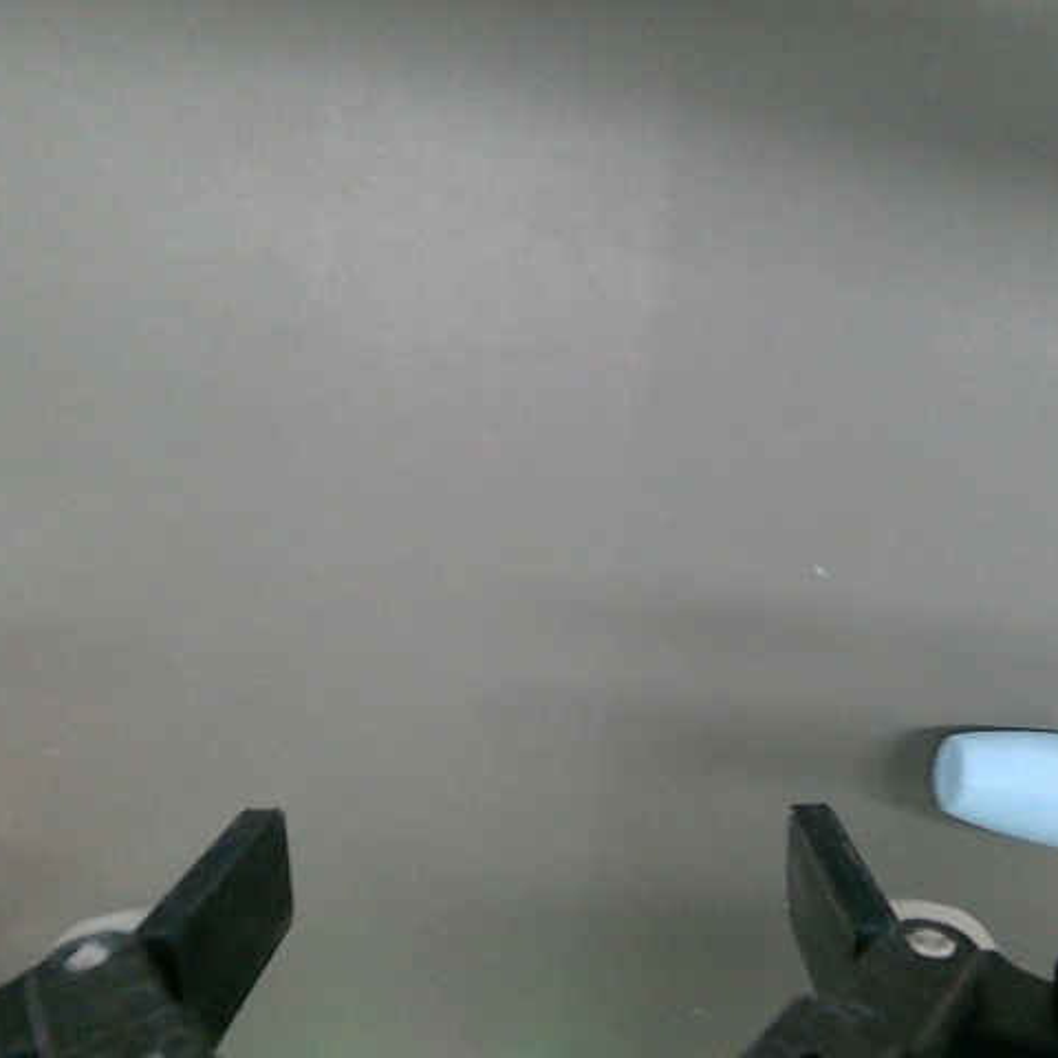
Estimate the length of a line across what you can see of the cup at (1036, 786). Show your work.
Real size ~ 7.1 cm
Edge pixels: (1031, 840), (1042, 733)
Size in the image = sqrt((1042 - 1031)**2 + (840 - 733)**2) = 108 px
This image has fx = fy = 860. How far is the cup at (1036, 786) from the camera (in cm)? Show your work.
Distance from the camera = focal length * real size / size in the image = 860 * 7.1 / 108 = 56.5 cm
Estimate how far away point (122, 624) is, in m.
0.585
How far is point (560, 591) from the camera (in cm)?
58.2
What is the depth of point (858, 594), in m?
0.584
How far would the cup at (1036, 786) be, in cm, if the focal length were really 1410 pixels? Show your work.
Distance from the camera = focal length * real size / size in the image = 1410 * 7.1 / 108 = 92.7 cm
